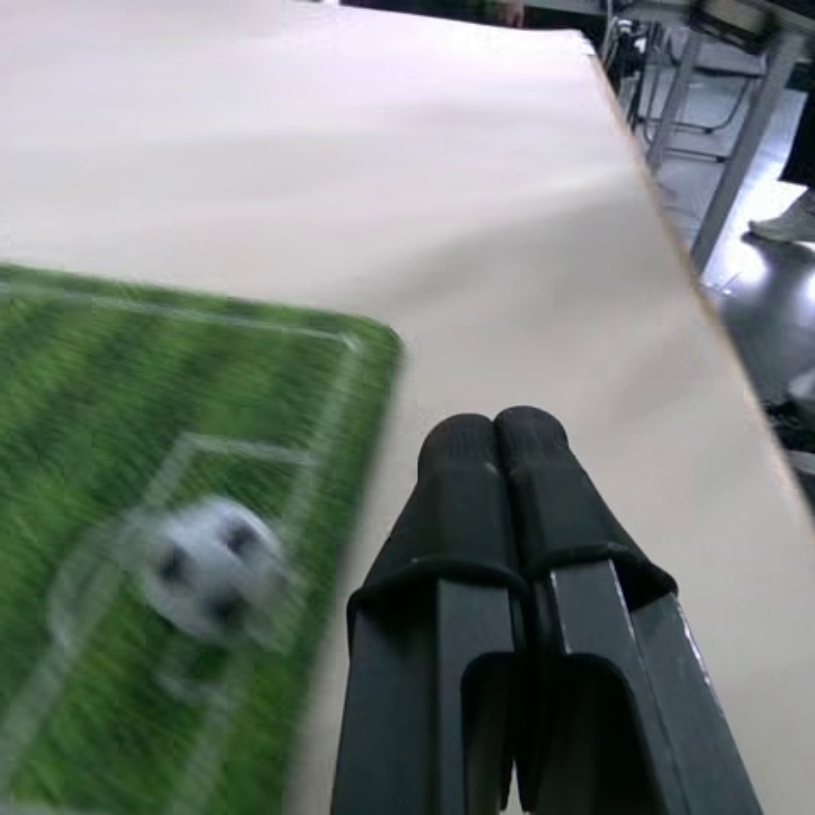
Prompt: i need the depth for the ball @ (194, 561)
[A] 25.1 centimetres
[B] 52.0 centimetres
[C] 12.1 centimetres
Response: [C]

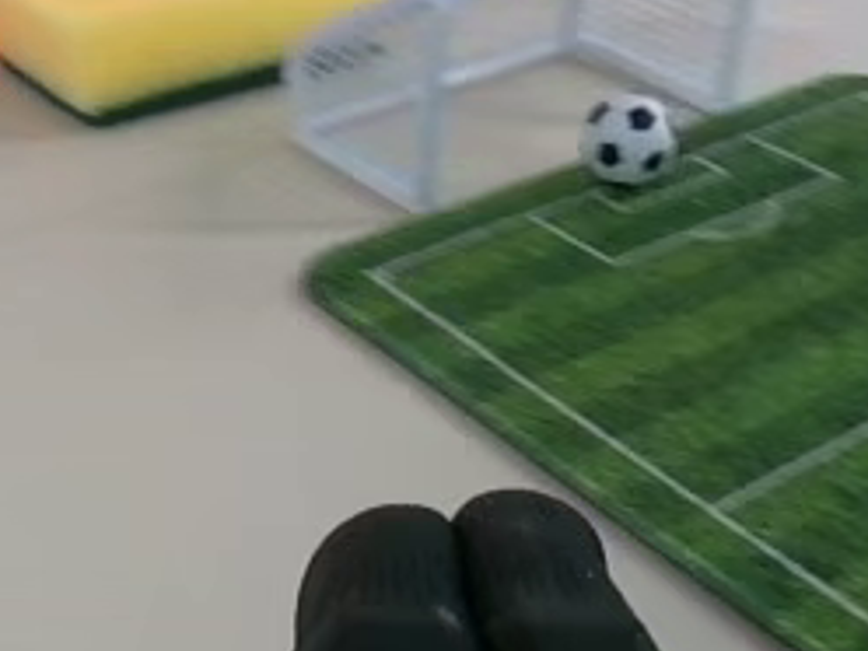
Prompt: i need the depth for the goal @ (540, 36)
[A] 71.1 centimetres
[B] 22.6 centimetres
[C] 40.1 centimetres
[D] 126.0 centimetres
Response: [C]

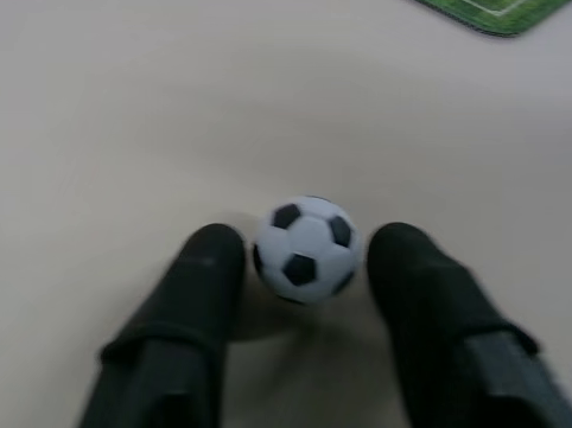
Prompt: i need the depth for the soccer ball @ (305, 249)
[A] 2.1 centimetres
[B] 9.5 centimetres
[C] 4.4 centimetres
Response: [B]

